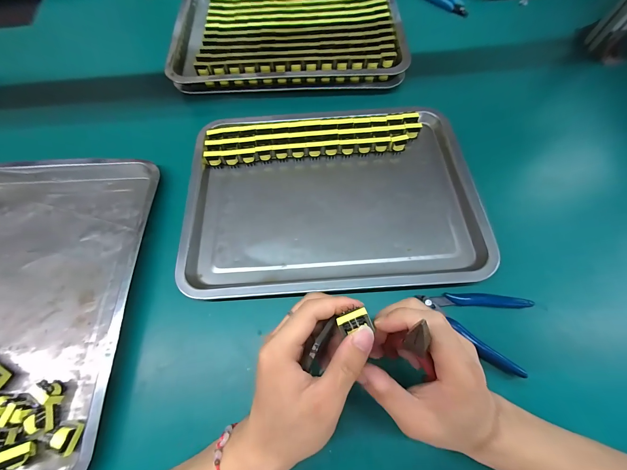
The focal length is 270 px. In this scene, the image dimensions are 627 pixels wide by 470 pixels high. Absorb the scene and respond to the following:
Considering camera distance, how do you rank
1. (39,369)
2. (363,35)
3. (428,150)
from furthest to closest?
1. (363,35)
2. (428,150)
3. (39,369)

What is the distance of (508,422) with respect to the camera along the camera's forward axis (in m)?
0.211

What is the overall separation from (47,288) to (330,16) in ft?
1.940

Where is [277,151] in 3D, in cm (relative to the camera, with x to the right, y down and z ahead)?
(-5.2, -12.2, 38.6)

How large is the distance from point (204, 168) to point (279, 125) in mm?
128

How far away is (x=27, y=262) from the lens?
0.360 metres

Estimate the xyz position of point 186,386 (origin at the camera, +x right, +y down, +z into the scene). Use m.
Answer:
(-0.134, 0.160, 0.283)

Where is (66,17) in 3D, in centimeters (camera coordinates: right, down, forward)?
(-56.8, -50.2, 61.6)

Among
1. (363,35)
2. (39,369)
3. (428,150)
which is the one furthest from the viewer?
(363,35)

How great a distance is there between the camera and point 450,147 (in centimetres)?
38.4

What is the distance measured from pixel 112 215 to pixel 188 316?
190 mm

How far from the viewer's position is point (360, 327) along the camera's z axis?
0.644 feet

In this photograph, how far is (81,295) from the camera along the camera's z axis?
32.9 cm

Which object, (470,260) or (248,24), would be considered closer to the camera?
(470,260)

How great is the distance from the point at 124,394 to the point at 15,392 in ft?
0.409

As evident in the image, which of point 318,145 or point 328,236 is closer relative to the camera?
point 328,236

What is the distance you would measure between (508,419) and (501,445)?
2.4 cm

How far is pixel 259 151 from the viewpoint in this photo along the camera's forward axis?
38.4cm

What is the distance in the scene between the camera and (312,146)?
0.386 meters

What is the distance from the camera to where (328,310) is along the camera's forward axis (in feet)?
0.691

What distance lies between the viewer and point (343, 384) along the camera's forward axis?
0.182 m

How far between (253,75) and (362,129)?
0.203 meters

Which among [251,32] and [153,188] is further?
[251,32]
